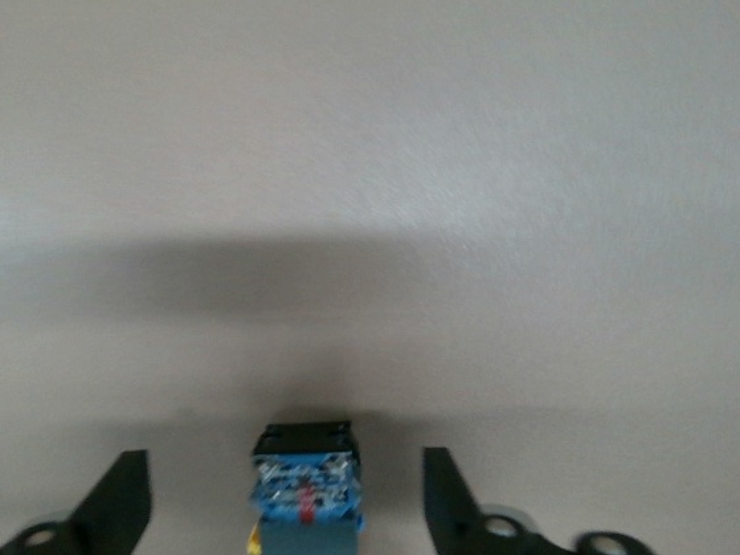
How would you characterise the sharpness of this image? Somewhat soft and slightly blurry.
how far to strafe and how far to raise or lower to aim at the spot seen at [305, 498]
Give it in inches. right 0.2, then down 0.4
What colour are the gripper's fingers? The gripper's fingers are black.
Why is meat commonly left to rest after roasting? Resting allows the juices to redistribute, so that less liquid is lost when the meat is carved.
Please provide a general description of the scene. The view shows a mostly bare, plain surface with soft shadows falling across it. At the lower edge, a small block-like object with a patterned section stands between the two fingers of a gripper.
